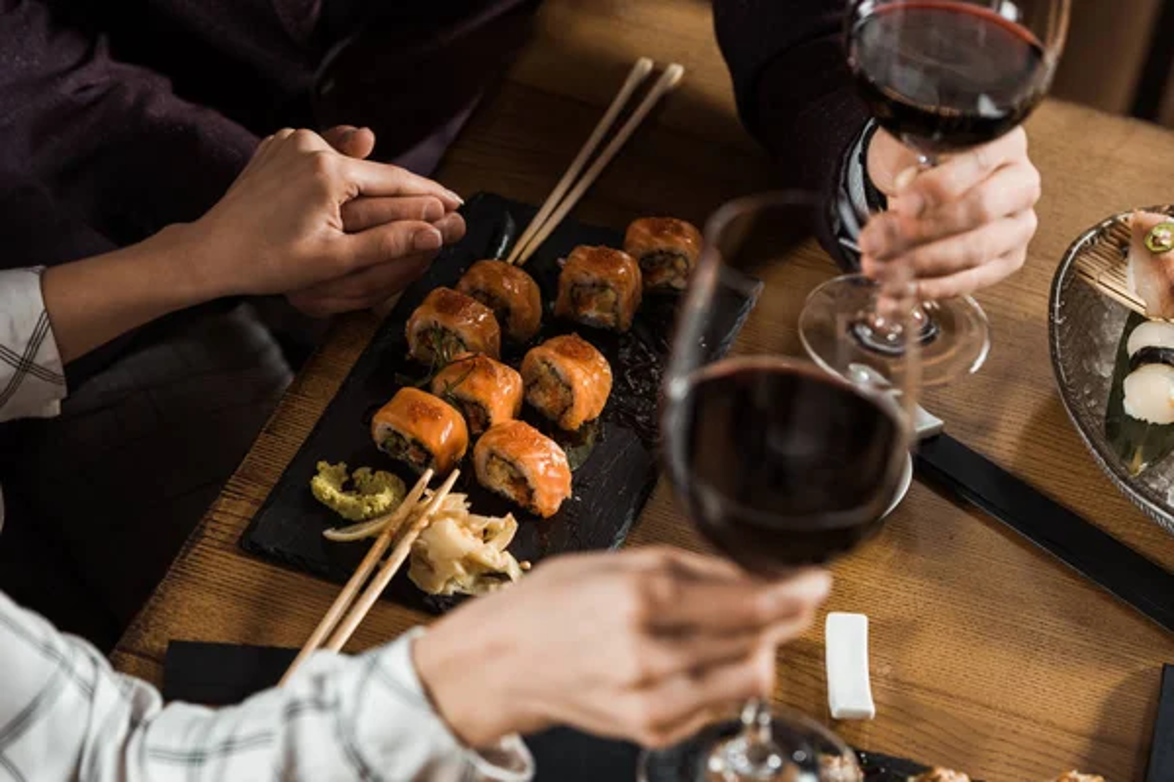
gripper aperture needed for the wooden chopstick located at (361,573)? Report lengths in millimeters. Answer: 6
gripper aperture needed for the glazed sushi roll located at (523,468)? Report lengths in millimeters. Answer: 36
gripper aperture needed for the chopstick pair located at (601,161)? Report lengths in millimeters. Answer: 17
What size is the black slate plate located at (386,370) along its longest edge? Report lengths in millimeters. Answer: 289
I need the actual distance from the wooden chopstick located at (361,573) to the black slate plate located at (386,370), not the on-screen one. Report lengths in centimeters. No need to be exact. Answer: 15
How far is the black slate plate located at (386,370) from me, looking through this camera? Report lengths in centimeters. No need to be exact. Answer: 106
